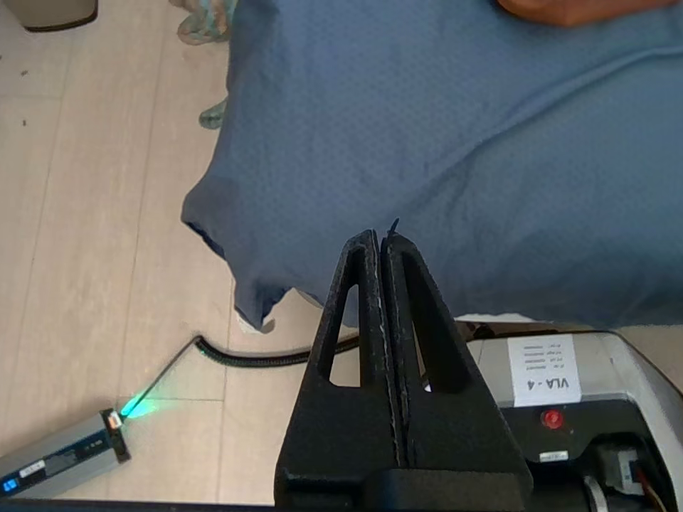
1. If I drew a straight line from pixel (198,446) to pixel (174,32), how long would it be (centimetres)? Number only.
84.1
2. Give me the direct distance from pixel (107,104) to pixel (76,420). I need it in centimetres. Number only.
60.7
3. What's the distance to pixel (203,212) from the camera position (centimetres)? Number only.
43.0
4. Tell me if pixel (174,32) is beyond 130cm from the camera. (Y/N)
N
